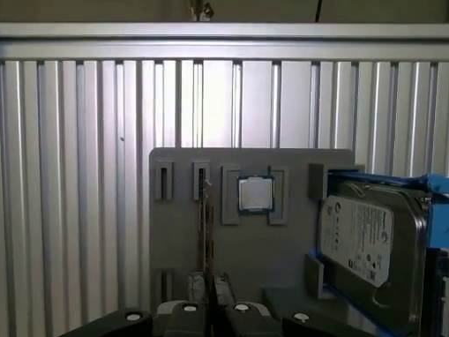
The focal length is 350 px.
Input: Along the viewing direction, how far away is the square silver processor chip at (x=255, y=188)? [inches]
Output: 13.3 in
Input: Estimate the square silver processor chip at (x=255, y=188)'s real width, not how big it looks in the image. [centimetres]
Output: 3.3 cm
